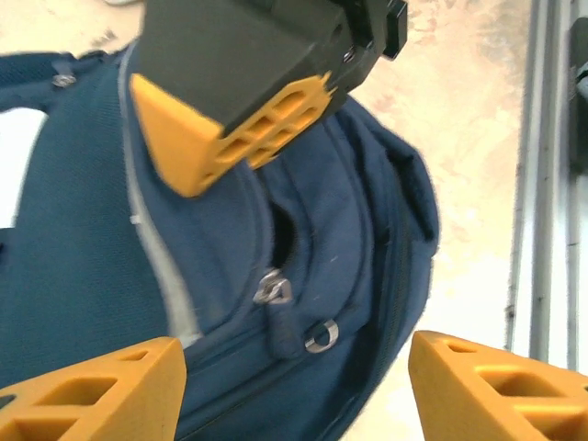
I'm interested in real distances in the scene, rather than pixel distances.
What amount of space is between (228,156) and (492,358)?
84 millimetres

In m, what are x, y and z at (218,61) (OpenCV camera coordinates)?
(-0.018, -0.040, 0.091)

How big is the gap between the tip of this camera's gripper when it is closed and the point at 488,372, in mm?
44

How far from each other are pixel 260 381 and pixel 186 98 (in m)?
0.126

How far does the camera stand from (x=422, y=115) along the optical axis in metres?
0.329

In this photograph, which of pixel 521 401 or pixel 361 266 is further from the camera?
pixel 361 266

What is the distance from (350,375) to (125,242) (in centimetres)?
12.7

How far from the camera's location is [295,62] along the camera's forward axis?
87 millimetres

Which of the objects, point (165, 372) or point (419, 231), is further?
point (419, 231)

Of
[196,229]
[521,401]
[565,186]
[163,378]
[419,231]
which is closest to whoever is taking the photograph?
[521,401]

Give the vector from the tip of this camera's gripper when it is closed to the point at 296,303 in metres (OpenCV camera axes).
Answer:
(0.001, 0.003, 0.072)

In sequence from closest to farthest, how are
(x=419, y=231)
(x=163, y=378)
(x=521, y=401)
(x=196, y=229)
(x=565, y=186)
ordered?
(x=521, y=401) < (x=163, y=378) < (x=196, y=229) < (x=419, y=231) < (x=565, y=186)

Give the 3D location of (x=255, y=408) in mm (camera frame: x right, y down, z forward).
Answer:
(-16, 88, 168)

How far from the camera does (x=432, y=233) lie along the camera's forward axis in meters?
0.210

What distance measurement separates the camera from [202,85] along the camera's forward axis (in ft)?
0.302

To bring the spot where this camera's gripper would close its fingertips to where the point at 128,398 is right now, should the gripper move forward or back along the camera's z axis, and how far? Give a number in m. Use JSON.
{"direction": "back", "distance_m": 0.028}

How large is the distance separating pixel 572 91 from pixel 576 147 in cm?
5.9

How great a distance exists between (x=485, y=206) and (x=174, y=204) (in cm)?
24.8

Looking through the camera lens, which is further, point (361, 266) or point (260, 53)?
point (361, 266)

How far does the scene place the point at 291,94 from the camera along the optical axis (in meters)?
0.104

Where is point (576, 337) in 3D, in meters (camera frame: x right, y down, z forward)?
(0.193, 0.079, 0.241)

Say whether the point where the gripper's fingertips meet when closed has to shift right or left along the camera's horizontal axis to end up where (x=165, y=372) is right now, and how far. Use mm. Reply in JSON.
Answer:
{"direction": "left", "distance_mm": 31}

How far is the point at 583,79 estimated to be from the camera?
31.1cm

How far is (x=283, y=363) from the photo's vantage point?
166 mm

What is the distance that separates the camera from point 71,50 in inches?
15.02

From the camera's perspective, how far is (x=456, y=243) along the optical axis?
0.894ft

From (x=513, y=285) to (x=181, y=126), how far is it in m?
0.261
